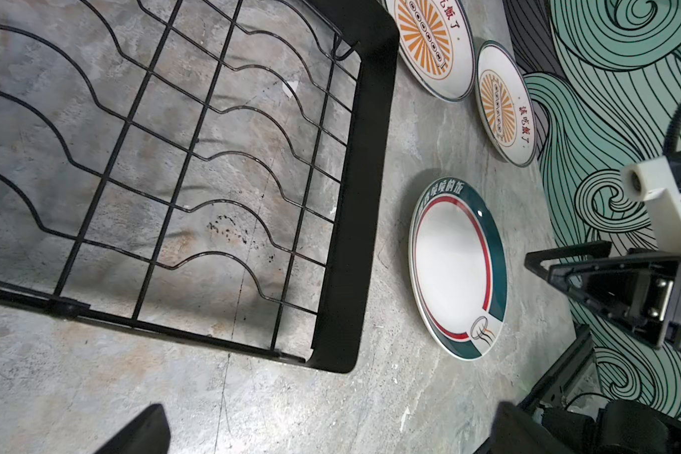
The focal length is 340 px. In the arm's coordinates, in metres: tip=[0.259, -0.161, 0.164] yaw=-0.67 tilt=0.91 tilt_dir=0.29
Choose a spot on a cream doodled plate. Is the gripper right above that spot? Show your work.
Cream doodled plate: at (458, 262)
Going straight down, the gripper lands at: (183, 359)
Gap right in the picture ≈ 0.330 m
Gap up in the picture ≈ 0.083 m
Picture right, in the arm's axes = (cos(yaw), sin(yaw)) = (cos(-0.67), sin(-0.67)) = (0.784, -0.621)
Picture up, in the arm's axes = (-sin(yaw), cos(yaw)) = (0.621, 0.784)
Move = gap right × picture right + gap up × picture up = 0.330 × (0.784, -0.621) + 0.083 × (0.621, 0.784) = (0.310, -0.140) m
Target = tip + move = (0.259, -0.161) + (0.310, -0.140) = (0.569, -0.301) m
Distance to move = √(0.310² + (-0.140)²) = 0.340 m
Lined up (within 0.02 m)? 0.340 ≥ 0.02, so no
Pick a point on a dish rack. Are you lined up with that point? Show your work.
Dish rack: at (43, 200)
Going straight down, the gripper lands at: (183, 359)
Gap right in the picture ≈ -0.082 m
Gap up in the picture ≈ 0.083 m
Picture right, in the arm's axes = (cos(yaw), sin(yaw)) = (cos(-0.67), sin(-0.67)) = (0.784, -0.621)
Picture up, in the arm's axes = (-sin(yaw), cos(yaw)) = (0.621, 0.784)
Move = gap right × picture right + gap up × picture up = -0.082 × (0.784, -0.621) + 0.083 × (0.621, 0.784) = (-0.013, 0.116) m
Target = tip + move = (0.259, -0.161) + (-0.013, 0.116) = (0.246, -0.045) m
Distance to move = √((-0.013)² + 0.116²) = 0.117 m
Lined up (within 0.02 m)? 0.117 ≥ 0.02, so no
